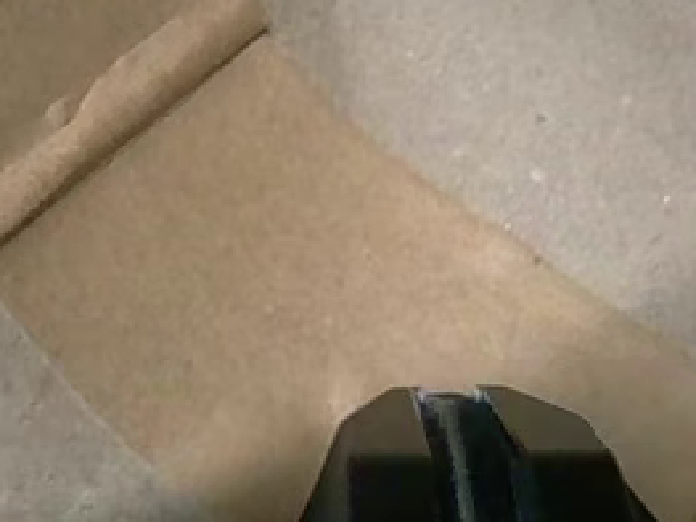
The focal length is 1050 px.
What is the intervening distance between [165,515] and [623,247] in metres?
0.06

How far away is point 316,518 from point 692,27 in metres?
0.08

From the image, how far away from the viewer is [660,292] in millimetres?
114

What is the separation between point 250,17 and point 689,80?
0.05 metres

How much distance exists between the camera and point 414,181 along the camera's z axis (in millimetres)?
122

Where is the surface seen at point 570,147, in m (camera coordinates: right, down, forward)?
(0.025, -0.013, 0.122)

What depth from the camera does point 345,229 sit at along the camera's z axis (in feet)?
0.38

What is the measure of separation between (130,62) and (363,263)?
33 millimetres

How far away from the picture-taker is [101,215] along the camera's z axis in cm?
10.7

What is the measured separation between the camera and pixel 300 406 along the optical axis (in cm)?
10.0

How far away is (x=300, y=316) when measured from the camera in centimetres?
10.6

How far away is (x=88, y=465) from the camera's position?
93 millimetres

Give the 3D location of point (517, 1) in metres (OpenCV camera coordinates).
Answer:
(0.020, -0.031, 0.128)

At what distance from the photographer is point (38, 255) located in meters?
0.10

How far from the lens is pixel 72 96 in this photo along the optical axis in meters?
0.11

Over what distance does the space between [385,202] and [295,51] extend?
0.90 inches

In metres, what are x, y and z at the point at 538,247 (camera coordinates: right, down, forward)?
(0.021, -0.001, 0.119)
